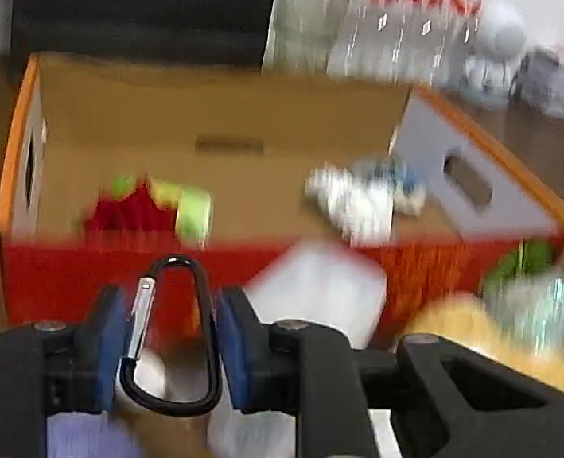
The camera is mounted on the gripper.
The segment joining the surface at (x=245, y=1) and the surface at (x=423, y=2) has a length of 25 cm.
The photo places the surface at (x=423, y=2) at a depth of 68 cm.
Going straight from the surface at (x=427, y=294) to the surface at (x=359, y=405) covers 26 cm.
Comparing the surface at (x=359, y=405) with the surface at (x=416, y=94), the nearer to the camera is the surface at (x=359, y=405).
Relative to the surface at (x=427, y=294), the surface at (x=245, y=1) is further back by 22 cm.
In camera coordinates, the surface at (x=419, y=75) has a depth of 76 cm.
